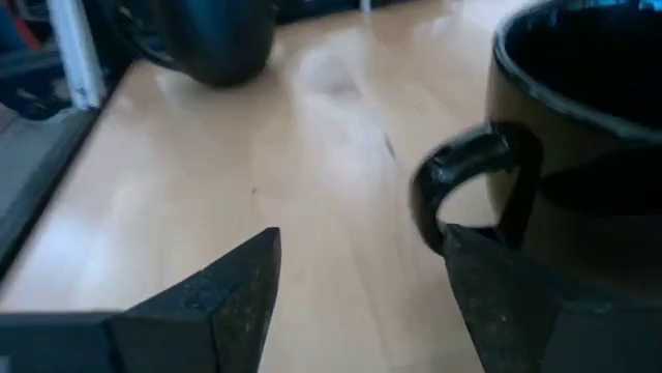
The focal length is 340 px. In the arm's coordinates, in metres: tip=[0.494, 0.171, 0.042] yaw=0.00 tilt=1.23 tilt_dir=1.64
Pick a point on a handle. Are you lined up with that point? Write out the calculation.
Handle: pixel (500, 146)
Going straight down, the gripper lands at: (378, 316)
Gap right in the picture ≈ 0.048 m
Gap up in the picture ≈ 0.019 m
Picture right, in the arm's axes = (cos(yaw), sin(yaw)) = (cos(0.00), sin(0.00)) = (1.000, 0.000)
Picture up, in the arm's axes = (-sin(yaw), cos(yaw)) = (0.000, 1.000)
Move = gap right × picture right + gap up × picture up = 0.048 × (1.000, 0.000) + 0.019 × (0.000, 1.000) = (0.048, 0.019) m
New position = tip + move = (0.494, 0.171) + (0.048, 0.019) = (0.542, 0.190) m
Distance to move = √(0.048² + 0.019²) = 0.052 m
Lined up (within 0.02 m)? 0.052 ≥ 0.02, so no
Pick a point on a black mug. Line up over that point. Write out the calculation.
Black mug: pixel (571, 130)
Going straight down, the gripper lands at: (378, 316)
Gap right in the picture ≈ 0.059 m
Gap up in the picture ≈ 0.005 m
Picture right, in the arm's axes = (cos(yaw), sin(yaw)) = (cos(0.00), sin(0.00)) = (1.000, 0.000)
Picture up, in the arm's axes = (-sin(yaw), cos(yaw)) = (0.000, 1.000)
Move = gap right × picture right + gap up × picture up = 0.059 × (1.000, 0.000) + 0.005 × (0.000, 1.000) = (0.059, 0.005) m
New position = tip + move = (0.494, 0.171) + (0.059, 0.005) = (0.553, 0.176) m
Distance to move = √(0.059² + 0.005²) = 0.059 m
Lined up already (within 0.02 m)? 0.059 ≥ 0.02, so no
